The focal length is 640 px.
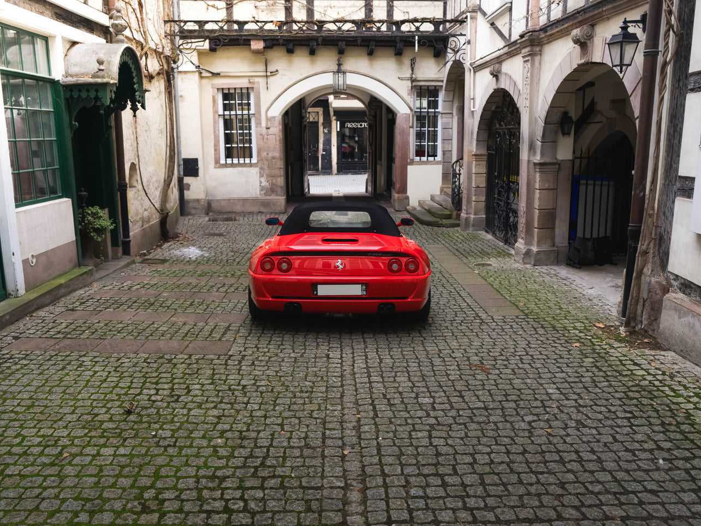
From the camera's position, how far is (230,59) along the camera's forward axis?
1750 cm

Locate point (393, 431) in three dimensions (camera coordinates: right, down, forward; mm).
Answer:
(300, 1169, 4421)

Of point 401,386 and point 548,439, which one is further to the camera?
point 401,386

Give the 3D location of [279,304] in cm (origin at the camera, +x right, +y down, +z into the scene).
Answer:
(-72, 42, 645)

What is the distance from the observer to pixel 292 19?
55.9 ft

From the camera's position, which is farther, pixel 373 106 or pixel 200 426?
pixel 373 106

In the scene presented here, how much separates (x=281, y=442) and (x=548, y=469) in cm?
171

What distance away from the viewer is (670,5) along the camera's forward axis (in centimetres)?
615

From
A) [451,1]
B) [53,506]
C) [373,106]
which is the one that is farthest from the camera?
[373,106]

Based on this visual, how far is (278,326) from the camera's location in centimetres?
695

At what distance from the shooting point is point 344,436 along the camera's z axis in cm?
434

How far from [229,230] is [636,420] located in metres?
11.5

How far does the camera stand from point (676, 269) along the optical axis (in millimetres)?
6225

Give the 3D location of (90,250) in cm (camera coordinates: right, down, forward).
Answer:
(-405, -19, 983)

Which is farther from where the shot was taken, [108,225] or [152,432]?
[108,225]

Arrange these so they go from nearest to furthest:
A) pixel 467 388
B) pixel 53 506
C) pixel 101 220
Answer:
pixel 53 506 → pixel 467 388 → pixel 101 220

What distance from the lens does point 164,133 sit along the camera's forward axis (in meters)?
14.3

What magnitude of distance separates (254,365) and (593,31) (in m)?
6.46

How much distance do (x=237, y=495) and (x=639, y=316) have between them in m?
4.98

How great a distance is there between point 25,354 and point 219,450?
2835 mm

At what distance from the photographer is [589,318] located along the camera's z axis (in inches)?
292

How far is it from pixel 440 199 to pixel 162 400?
13.6 metres

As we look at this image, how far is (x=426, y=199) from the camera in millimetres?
18752
